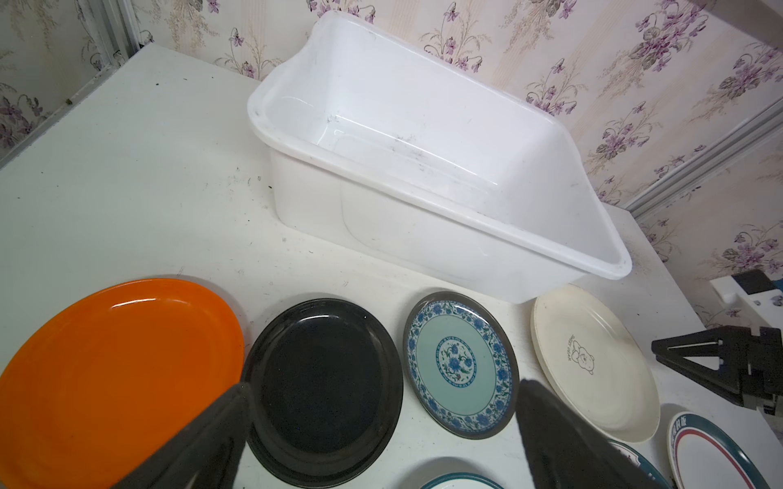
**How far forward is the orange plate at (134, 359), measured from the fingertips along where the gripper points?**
Around 93 millimeters

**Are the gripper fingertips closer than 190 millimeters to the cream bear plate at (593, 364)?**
No

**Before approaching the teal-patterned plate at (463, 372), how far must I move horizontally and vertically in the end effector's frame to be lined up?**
Right: 90 millimeters / down: 185 millimeters

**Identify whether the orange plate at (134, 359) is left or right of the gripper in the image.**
Left

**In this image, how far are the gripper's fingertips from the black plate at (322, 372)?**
Around 193 millimeters

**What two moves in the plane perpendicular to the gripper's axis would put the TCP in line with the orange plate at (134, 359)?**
Left: 202 millimeters / down: 90 millimeters

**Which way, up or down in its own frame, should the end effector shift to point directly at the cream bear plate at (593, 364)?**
Down

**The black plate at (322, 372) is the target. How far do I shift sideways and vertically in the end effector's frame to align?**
Left: 62 millimeters / down: 138 millimeters

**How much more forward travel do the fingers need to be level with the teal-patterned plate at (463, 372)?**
Around 159 millimeters

